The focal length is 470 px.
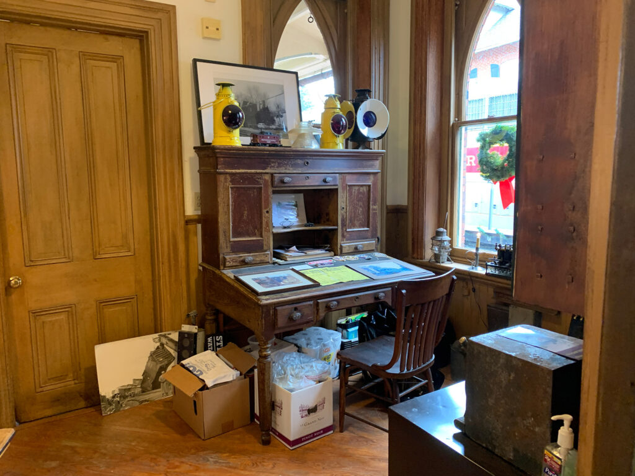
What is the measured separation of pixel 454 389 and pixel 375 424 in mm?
1270

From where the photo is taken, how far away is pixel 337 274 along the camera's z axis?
2654 millimetres

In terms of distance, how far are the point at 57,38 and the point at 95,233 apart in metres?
1.08

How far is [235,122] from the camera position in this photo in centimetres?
256

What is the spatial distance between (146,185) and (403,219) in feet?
6.19

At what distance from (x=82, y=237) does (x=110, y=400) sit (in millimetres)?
954

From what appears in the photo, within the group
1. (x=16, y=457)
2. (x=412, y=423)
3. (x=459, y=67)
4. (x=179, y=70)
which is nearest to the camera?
(x=412, y=423)

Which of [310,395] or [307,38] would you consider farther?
[307,38]

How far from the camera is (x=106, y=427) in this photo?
2586mm

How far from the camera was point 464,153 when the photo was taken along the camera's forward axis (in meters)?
3.35

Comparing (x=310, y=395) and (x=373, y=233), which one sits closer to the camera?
(x=310, y=395)

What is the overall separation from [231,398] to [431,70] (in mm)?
2508

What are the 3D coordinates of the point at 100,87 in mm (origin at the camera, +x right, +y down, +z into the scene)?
(-1237, -862, 2705)

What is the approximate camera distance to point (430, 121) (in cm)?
338

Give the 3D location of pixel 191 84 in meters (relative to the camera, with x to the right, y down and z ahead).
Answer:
(-0.76, -0.92, 2.85)

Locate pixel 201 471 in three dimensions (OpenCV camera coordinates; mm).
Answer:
(-537, 1081, 2189)

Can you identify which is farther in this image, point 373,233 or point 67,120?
point 373,233

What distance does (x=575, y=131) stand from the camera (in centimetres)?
71

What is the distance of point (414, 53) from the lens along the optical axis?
3342 mm

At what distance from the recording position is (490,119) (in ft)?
10.2

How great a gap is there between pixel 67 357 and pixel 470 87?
3.10 metres

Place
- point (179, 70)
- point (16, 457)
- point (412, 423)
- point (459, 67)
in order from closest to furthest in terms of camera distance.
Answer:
point (412, 423), point (16, 457), point (179, 70), point (459, 67)

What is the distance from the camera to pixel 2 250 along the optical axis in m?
2.52
